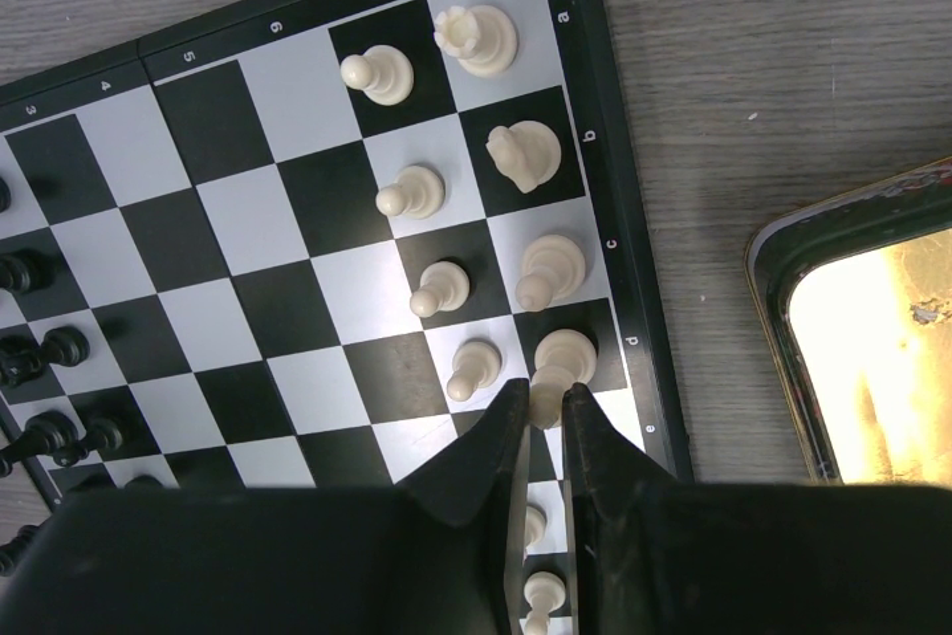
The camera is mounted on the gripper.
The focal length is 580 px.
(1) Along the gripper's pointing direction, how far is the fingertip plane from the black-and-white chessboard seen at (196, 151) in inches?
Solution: about 3.1 inches
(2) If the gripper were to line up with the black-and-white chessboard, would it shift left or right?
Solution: left
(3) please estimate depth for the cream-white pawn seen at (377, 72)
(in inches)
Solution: about 6.0 inches
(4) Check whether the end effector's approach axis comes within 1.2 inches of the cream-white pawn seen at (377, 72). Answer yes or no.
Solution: no
